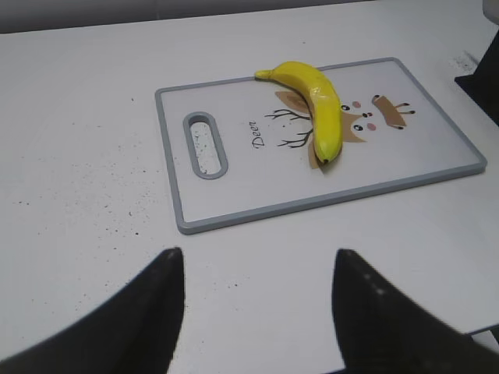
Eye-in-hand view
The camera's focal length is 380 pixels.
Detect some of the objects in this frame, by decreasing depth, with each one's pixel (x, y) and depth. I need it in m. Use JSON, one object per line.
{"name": "white cutting board", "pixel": [408, 140], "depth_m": 0.482}
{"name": "yellow banana", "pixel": [322, 100], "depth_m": 0.475}

